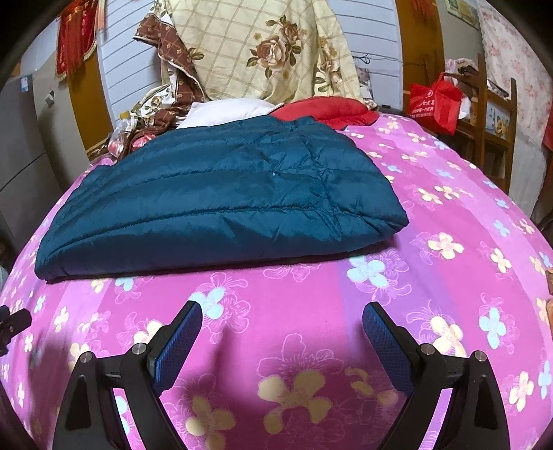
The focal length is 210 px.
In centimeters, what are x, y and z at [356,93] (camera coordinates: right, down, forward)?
(33.2, -64.7, 69.2)

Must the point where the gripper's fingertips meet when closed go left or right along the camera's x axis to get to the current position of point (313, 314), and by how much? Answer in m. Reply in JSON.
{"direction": "right", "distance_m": 0.025}

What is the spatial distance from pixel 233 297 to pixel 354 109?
2.263 feet

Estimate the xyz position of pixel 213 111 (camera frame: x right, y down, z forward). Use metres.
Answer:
(-0.233, -0.480, 0.628)

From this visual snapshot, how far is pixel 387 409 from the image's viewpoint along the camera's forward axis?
3.59 inches

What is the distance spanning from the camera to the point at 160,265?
0.18m

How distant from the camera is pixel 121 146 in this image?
747 millimetres

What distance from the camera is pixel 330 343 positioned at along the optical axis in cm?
13.4

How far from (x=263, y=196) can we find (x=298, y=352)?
0.12 meters

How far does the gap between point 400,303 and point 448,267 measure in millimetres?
77

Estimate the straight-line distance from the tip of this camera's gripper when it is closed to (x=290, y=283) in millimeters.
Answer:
48

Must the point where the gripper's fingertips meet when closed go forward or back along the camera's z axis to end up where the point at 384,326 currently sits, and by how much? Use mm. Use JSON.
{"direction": "back", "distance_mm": 43}

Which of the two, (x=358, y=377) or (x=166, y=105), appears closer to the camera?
(x=358, y=377)

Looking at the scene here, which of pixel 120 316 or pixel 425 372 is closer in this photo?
pixel 425 372

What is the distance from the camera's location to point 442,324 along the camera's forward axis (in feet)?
0.40

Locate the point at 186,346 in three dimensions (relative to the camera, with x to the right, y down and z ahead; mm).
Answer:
(-45, 49, 88)

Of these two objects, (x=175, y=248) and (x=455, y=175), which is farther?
(x=455, y=175)

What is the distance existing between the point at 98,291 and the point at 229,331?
0.617 ft

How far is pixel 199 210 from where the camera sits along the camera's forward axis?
16.4cm

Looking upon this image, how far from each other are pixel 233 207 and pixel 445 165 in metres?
0.47

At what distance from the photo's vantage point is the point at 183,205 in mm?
164

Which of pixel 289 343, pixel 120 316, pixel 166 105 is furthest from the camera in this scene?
pixel 166 105

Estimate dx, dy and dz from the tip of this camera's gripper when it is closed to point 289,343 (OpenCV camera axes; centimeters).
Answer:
(0.7, 3.2, 0.8)

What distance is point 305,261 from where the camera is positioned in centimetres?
19.1

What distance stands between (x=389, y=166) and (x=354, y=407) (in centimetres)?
36.7

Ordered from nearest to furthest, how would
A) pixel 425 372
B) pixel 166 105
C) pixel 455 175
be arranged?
1. pixel 425 372
2. pixel 455 175
3. pixel 166 105

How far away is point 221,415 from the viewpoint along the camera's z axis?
101mm
